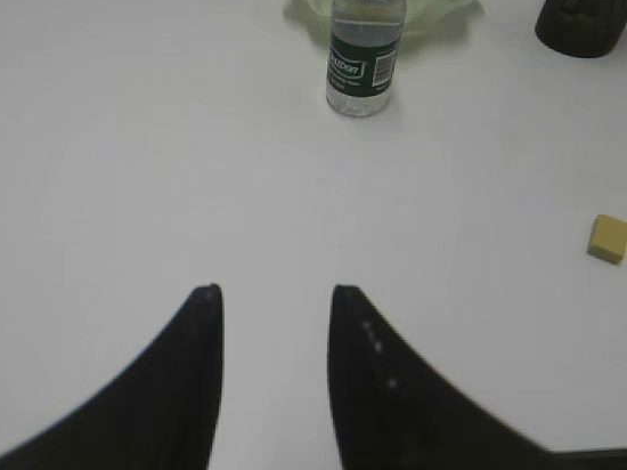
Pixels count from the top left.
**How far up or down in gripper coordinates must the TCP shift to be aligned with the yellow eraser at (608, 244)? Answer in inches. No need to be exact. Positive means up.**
-5

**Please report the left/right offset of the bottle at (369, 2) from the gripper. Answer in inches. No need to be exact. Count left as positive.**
-3

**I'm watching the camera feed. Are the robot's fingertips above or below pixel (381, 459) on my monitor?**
above

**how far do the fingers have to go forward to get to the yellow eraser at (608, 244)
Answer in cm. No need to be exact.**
26

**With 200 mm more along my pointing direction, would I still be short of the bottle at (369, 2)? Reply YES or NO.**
YES

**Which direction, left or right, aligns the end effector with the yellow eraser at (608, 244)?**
right

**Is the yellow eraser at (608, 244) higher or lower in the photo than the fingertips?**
higher

